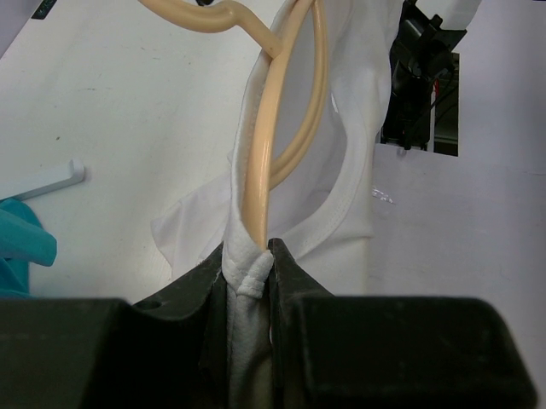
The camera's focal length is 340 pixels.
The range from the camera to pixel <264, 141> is 12.7 cm.
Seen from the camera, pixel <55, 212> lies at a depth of 52.0 cm.
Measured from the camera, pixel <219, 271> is 10.3 cm away.
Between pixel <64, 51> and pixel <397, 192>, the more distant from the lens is pixel <64, 51>.
